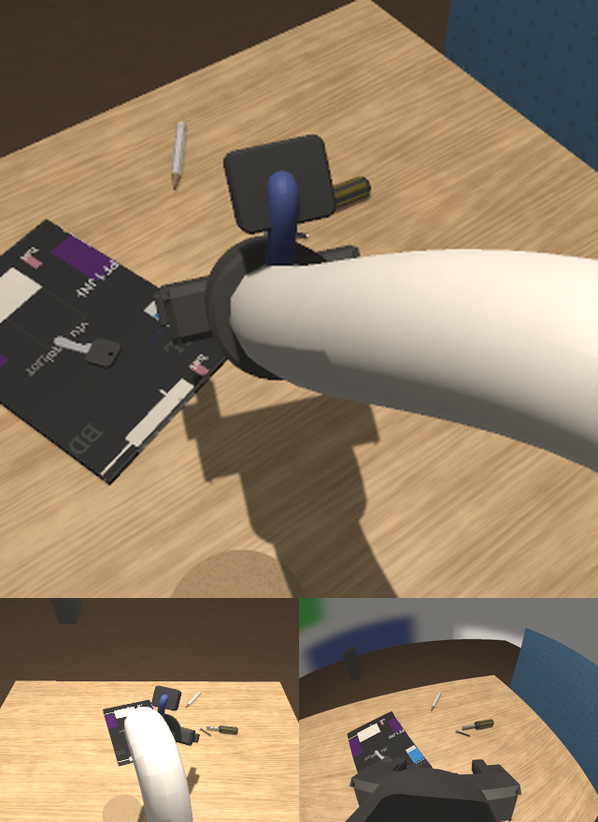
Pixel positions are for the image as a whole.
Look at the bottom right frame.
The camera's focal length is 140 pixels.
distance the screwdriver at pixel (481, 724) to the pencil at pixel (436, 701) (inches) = 6.1
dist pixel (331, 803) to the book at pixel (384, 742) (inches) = 8.1
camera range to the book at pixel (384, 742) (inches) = 11.5
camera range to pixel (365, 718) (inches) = 14.0
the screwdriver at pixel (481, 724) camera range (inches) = 13.2
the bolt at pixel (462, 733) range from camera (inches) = 13.0
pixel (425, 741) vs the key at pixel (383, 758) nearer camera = key at pixel (383, 758)
